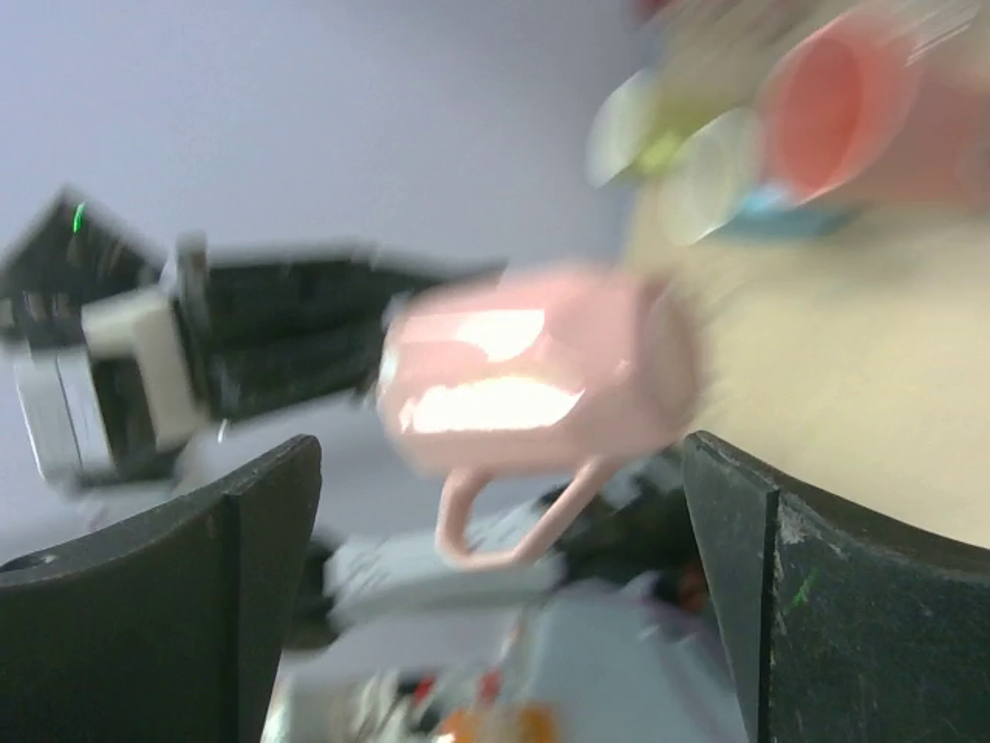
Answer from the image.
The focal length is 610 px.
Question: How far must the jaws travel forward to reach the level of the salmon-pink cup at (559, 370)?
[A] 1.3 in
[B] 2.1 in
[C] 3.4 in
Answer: B

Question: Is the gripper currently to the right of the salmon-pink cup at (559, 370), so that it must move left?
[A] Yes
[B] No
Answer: B

